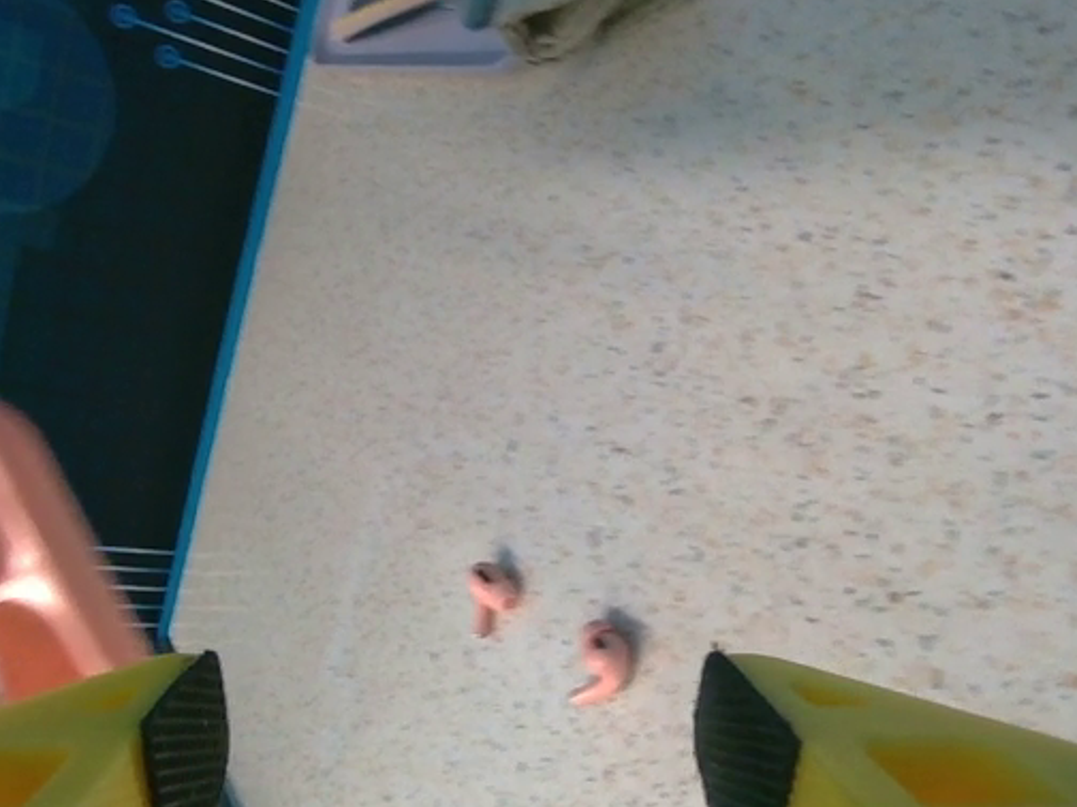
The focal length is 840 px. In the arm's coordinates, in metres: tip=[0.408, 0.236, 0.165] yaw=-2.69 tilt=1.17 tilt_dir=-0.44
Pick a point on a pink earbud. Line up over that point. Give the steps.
Pink earbud: at (607, 658)
Where the gripper would land: (1071, 682)
Offset right in the picture ≈ -0.127 m
Offset up in the picture ≈ 0.008 m
Picture right, in the arm's axes = (cos(yaw), sin(yaw)) = (cos(-2.69), sin(-2.69)) = (-0.900, -0.436)
Picture up, in the arm's axes = (-sin(yaw), cos(yaw)) = (0.436, -0.900)
Move = offset right × picture right + offset up × picture up = -0.127 × (-0.900, -0.436) + 0.008 × (0.436, -0.900) = (0.118, 0.048) m
New position = tip + move = (0.408, 0.236) + (0.118, 0.048) = (0.526, 0.284) m
Distance to move = √(0.118² + 0.048²) = 0.127 m
Lined up to begin with (within 0.02 m)? 0.127 ≥ 0.02, so no
